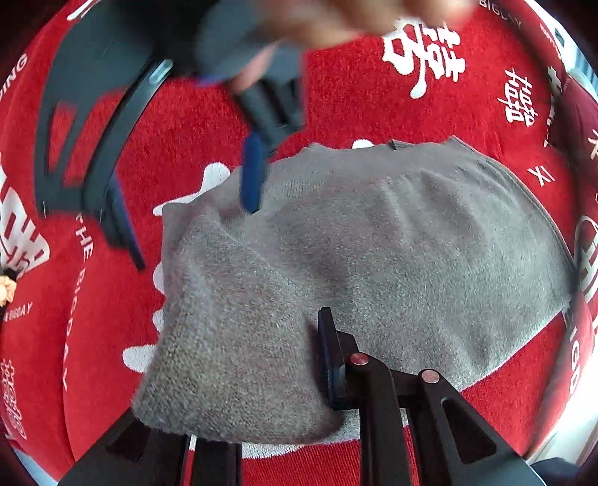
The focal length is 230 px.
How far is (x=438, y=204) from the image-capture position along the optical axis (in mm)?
170

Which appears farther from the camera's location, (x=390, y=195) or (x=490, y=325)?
(x=390, y=195)

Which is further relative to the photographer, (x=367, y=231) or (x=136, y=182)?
(x=136, y=182)

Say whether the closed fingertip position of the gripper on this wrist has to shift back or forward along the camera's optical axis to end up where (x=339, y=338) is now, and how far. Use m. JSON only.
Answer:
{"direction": "back", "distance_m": 0.030}

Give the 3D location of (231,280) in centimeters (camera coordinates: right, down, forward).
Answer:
(-3.5, 1.4, 11.4)

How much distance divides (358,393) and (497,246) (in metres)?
0.166

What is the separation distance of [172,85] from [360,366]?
31.2 cm

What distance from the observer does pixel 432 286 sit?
130mm

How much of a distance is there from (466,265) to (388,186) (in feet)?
0.310

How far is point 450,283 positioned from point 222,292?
141 millimetres

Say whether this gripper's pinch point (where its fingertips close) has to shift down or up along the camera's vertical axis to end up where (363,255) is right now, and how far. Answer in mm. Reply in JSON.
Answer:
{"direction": "up", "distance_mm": 33}

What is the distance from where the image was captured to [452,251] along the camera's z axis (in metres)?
0.139

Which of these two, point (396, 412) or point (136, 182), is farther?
point (136, 182)

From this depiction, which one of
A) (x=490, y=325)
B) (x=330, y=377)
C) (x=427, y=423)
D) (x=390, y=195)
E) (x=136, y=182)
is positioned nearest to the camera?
(x=427, y=423)

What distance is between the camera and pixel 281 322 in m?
0.110

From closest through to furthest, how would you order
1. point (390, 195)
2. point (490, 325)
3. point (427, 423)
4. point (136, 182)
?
point (427, 423)
point (490, 325)
point (390, 195)
point (136, 182)

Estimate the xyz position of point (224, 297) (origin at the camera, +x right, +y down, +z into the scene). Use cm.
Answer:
(-3.7, 2.2, 10.6)

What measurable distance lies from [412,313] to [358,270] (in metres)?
0.044

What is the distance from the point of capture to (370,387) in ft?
0.218

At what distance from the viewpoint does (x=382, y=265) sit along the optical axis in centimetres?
14.1

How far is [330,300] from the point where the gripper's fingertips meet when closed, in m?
0.019

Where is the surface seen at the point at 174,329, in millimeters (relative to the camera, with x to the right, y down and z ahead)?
(-55, 33, 85)

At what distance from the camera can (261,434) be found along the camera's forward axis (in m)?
0.072

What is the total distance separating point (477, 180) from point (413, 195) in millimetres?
100

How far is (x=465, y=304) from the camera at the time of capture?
0.403 ft

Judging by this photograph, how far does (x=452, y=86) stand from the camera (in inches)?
9.57

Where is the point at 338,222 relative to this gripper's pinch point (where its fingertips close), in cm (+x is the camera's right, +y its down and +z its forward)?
(2.8, -5.7, 3.5)
